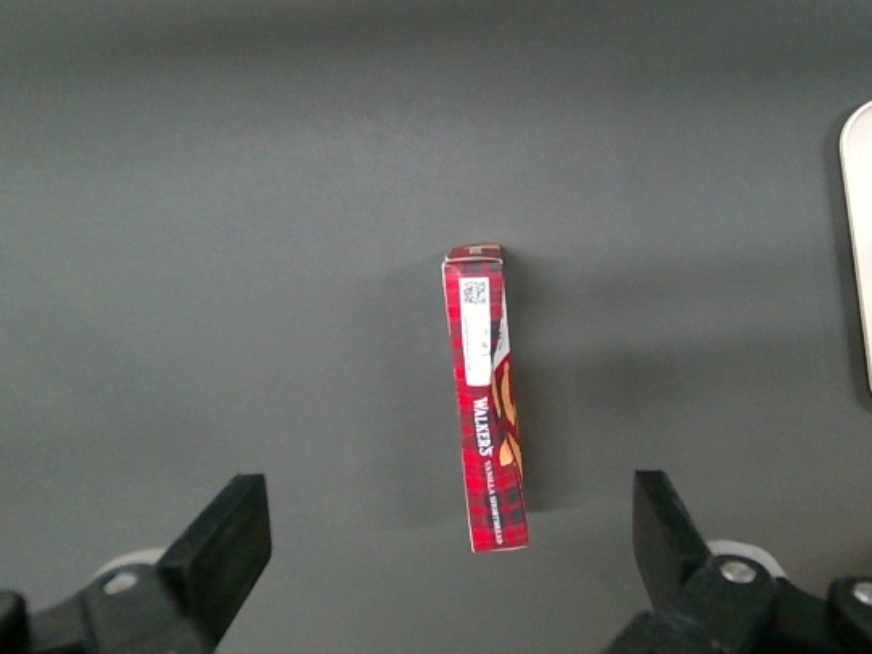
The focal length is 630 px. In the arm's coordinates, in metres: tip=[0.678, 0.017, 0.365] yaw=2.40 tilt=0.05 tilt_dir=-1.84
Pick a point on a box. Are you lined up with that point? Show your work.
Box: at (488, 398)
Where the gripper would land: (481, 309)
Offset right in the image ≈ 0.004 m
Offset up in the image ≈ -0.061 m
Image right, in the arm's axes = (cos(yaw), sin(yaw)) = (cos(2.40), sin(2.40)) = (-0.737, 0.675)
Image up, in the arm's axes = (-sin(yaw), cos(yaw)) = (-0.675, -0.737)
Move = offset right × image right + offset up × image up = 0.004 × (-0.737, 0.675) + (-0.061) × (-0.675, -0.737) = (0.038, 0.048) m
Goal = tip + move = (0.678, 0.017) + (0.038, 0.048) = (0.716, 0.065) m
Length of the move = √(0.038² + 0.048²) = 0.061 m
Lined up (within 0.02 m)? 0.061 ≥ 0.02, so no
